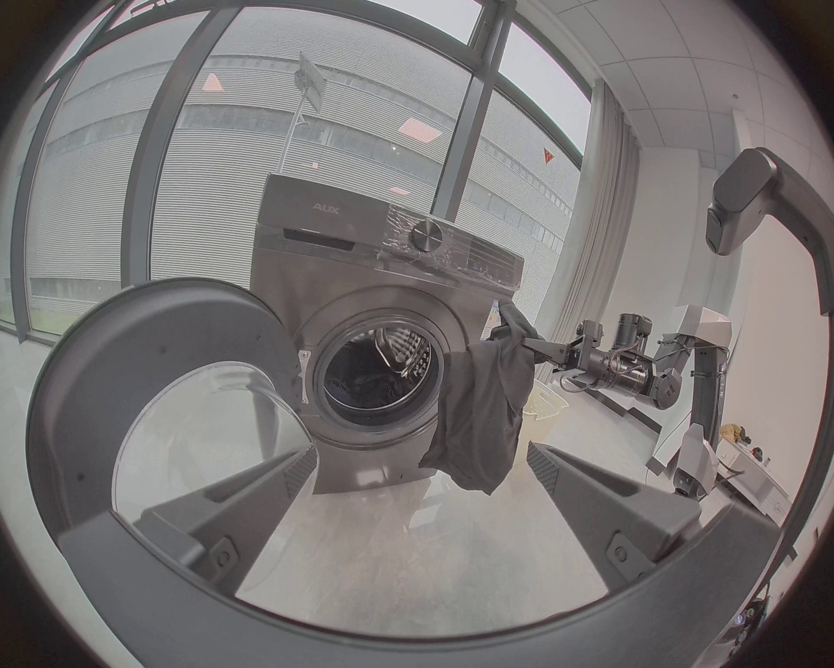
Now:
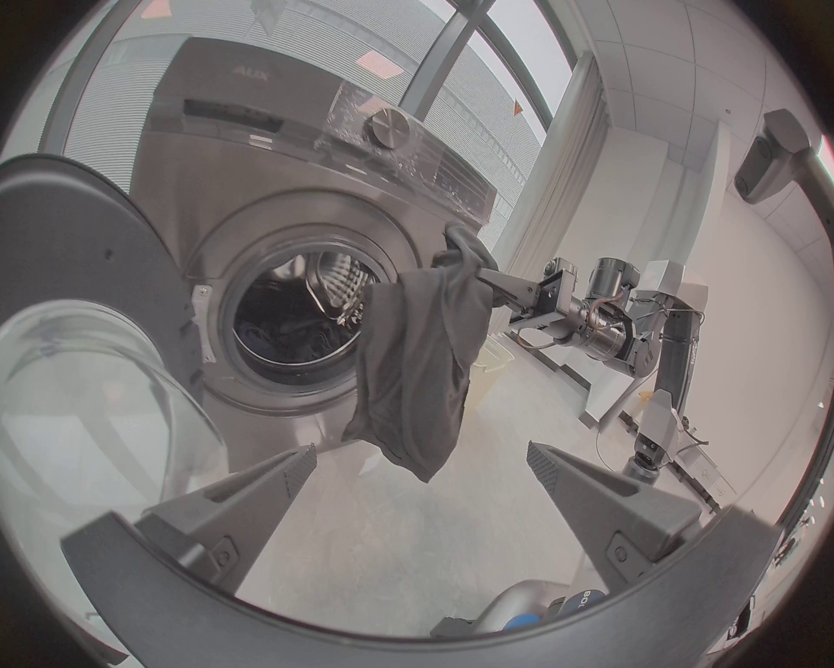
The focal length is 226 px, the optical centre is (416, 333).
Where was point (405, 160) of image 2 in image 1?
[441, 256]
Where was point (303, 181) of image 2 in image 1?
[372, 282]
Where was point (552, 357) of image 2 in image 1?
[617, 400]
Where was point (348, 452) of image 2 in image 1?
[406, 490]
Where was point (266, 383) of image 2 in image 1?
[343, 422]
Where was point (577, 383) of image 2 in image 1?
[646, 426]
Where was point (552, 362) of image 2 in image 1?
[618, 406]
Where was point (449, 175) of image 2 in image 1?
[478, 258]
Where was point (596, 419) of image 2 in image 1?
[663, 464]
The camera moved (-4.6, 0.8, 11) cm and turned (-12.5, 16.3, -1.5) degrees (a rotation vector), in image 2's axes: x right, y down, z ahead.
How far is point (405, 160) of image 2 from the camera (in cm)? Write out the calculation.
Same point in image 1: (441, 256)
Lens distortion: too large to triangulate
Depth ~ 28.0 cm
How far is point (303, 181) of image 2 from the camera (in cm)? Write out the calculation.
Same point in image 1: (372, 282)
Lens distortion: too large to triangulate
Depth ~ 23.2 cm
